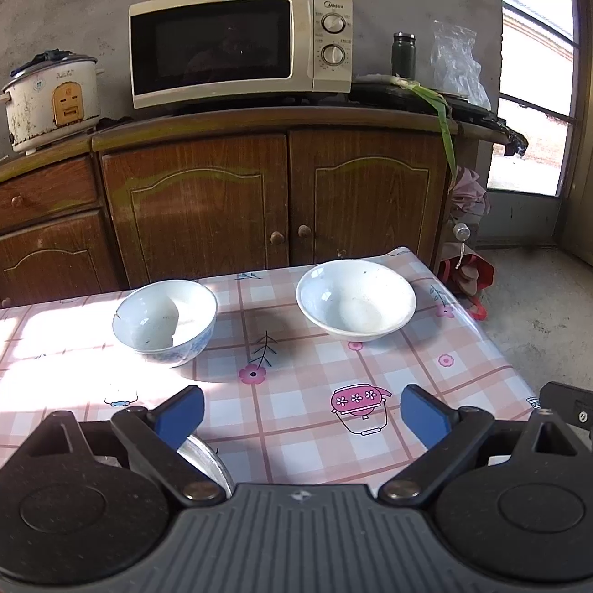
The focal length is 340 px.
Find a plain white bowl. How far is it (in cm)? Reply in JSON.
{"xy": [356, 299], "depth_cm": 47.9}
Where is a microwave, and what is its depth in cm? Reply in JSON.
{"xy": [189, 48], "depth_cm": 49.8}
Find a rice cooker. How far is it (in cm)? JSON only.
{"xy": [50, 95], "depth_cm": 50.6}
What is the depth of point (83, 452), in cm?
6.3
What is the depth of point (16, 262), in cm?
58.4
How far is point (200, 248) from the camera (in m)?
0.69
